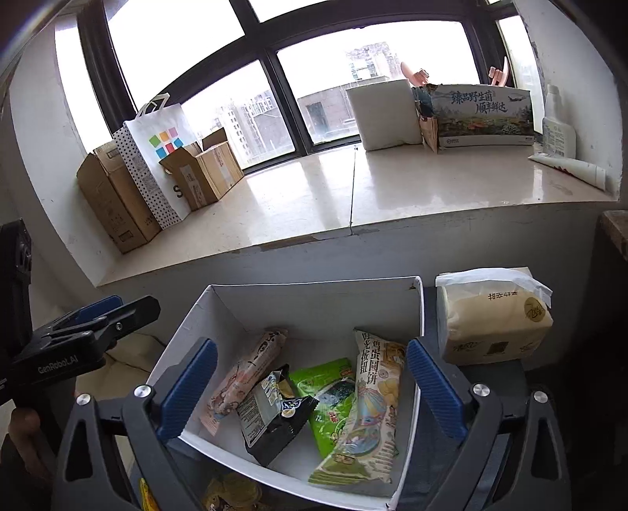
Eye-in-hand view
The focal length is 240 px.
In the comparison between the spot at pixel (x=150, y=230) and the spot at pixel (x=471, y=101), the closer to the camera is the spot at pixel (x=471, y=101).
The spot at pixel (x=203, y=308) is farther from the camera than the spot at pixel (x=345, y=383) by 57 millimetres.
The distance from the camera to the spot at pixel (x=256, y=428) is 227 millimetres.
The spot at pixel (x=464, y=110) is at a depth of 370 millimetres.
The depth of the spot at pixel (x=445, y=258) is 305 millimetres.
